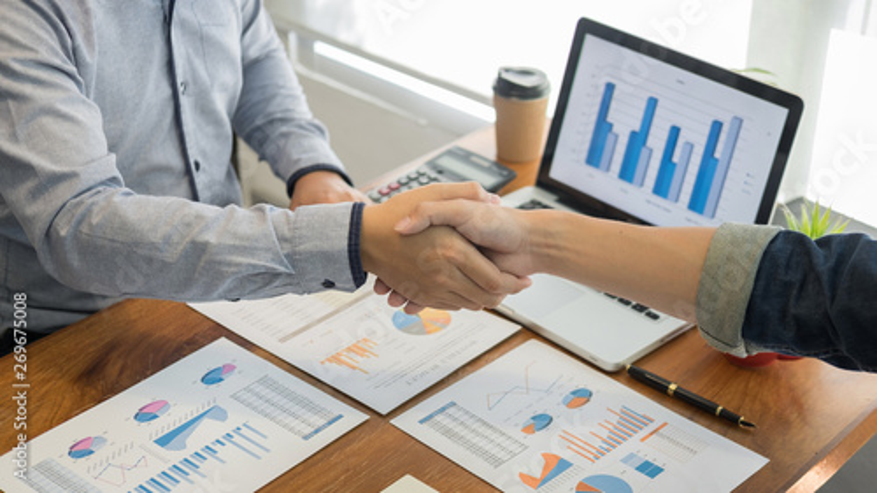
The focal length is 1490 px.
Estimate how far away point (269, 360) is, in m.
1.399
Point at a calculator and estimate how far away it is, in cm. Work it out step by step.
Pixel: (449, 172)
Endpoints: (369, 192), (513, 171)
Apparent size = √((513 - 369)² + (192 - 171)²) = 146 px
Actual size ≈ 16.6 cm
Distance = focal length · actual size / apparent size = 1490 · 16.6 / 146 = 169.4 cm
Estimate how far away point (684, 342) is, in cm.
145.3
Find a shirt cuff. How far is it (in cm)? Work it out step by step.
Pixel: (730, 285)
Endpoints: (716, 348), (742, 225)
Apparent size = √((742 - 716)² + (348 - 225)²) = 126 px
Actual size ≈ 10.8 cm
Distance = focal length · actual size / apparent size = 1490 · 10.8 / 126 = 127.7 cm
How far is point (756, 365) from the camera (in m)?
1.411
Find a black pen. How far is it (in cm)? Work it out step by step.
Pixel: (686, 395)
Endpoints: (628, 369), (755, 427)
Apparent size = √((755 - 628)² + (427 - 369)²) = 140 px
Actual size ≈ 12.9 cm
Distance = focal length · actual size / apparent size = 1490 · 12.9 / 140 = 137.3 cm
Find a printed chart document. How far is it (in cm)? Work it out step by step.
Pixel: (572, 432)
Endpoints: (397, 418), (762, 464)
Apparent size = √((762 - 397)² + (464 - 418)²) = 368 px
Actual size ≈ 32.6 cm
Distance = focal length · actual size / apparent size = 1490 · 32.6 / 368 = 132.0 cm
